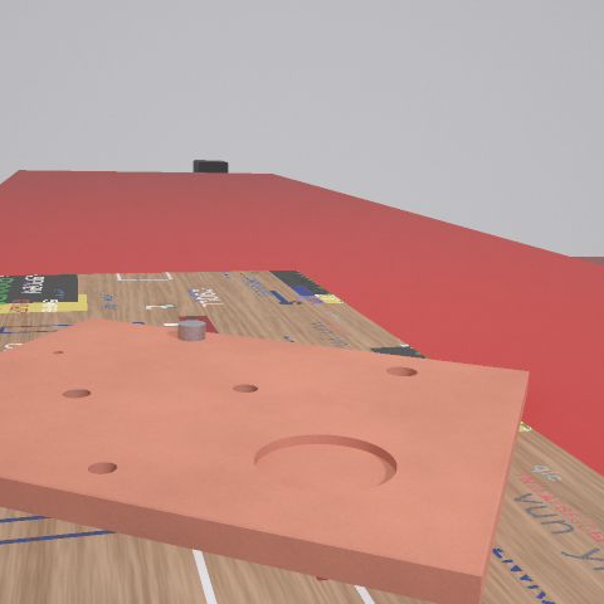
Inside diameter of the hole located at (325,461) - 4.1 centimeters
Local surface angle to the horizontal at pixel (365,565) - 90 degrees
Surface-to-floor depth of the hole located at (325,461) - 0.3 centimeters
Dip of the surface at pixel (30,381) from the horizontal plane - 0 degrees
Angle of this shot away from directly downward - 78 degrees
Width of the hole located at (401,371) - 1.2 centimeters
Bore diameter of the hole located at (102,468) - 0.8 centimeters
